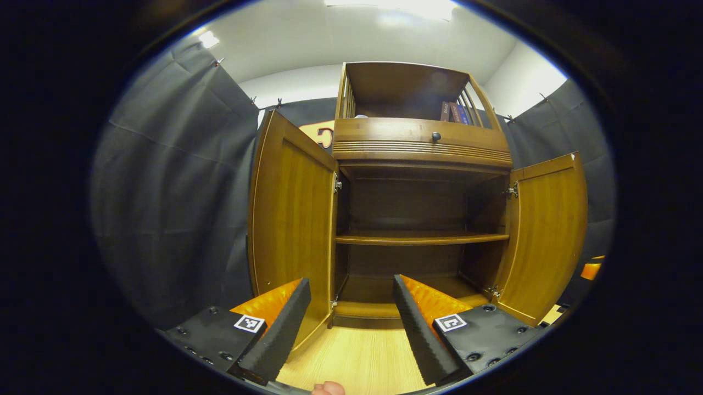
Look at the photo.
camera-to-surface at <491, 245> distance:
46.6 centimetres
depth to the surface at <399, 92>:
74.4 centimetres
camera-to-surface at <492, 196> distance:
49.1 centimetres
